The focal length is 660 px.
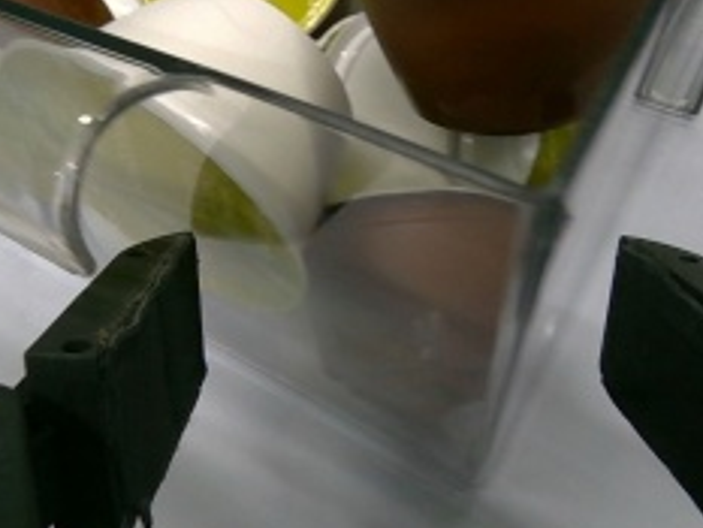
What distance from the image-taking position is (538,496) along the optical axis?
13.2cm

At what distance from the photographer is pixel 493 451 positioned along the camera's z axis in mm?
138

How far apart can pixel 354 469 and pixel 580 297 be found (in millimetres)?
67

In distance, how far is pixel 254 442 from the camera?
0.14 metres

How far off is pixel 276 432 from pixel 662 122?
0.447 feet

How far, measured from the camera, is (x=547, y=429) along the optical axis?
13.9 centimetres

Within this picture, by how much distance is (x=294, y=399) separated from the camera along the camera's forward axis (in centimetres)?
14.9

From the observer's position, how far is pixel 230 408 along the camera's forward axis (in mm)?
149

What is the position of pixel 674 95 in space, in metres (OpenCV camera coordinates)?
(0.094, -0.049, 0.189)

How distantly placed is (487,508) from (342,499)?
29mm

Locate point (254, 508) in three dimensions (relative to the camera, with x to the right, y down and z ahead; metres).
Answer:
(-0.020, 0.051, 0.136)

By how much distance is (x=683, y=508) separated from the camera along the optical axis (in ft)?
0.42

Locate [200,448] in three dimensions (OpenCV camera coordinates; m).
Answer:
(-0.033, 0.041, 0.145)

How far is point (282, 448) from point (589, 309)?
0.08 m

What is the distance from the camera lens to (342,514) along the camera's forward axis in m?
0.13

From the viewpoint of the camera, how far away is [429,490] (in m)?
0.14
